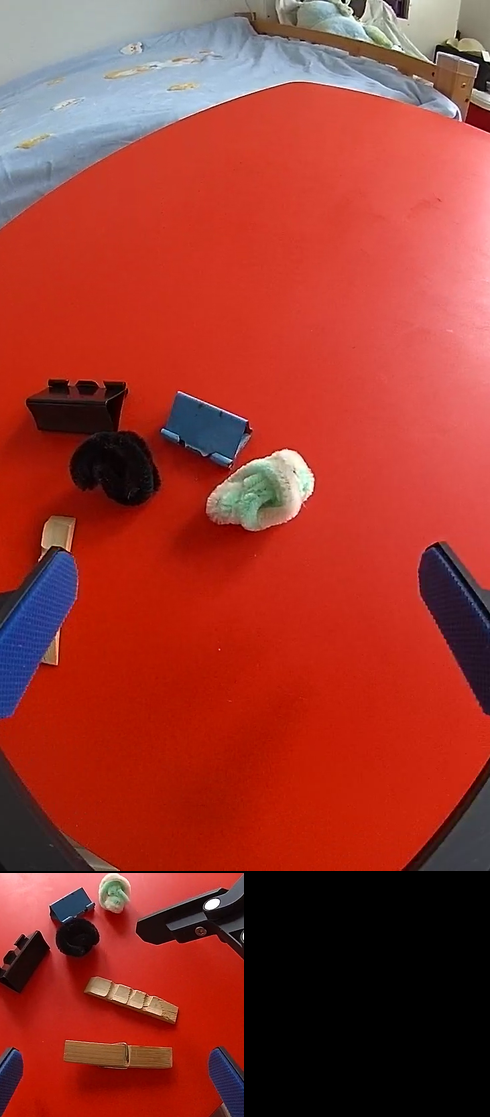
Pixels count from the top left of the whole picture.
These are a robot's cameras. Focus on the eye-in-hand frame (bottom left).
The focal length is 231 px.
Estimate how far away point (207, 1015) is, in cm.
14.4
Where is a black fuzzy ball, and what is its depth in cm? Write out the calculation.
Pixel: (77, 938)
Endpoints: (63, 923), (89, 951)
Size in pixels = sqrt((89 - 63)**2 + (951 - 923)**2) = 38 px
True size ~ 2.6 cm
Depth = focal length * true size / size in pixels = 231 * 2.6 / 38 = 15.8 cm
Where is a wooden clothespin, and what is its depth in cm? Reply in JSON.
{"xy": [118, 1055], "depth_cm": 12.1}
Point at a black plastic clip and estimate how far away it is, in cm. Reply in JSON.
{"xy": [19, 962], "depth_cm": 13.8}
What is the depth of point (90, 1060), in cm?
11.8
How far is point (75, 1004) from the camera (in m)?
0.14
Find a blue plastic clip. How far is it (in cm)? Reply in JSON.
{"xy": [71, 906], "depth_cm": 17.0}
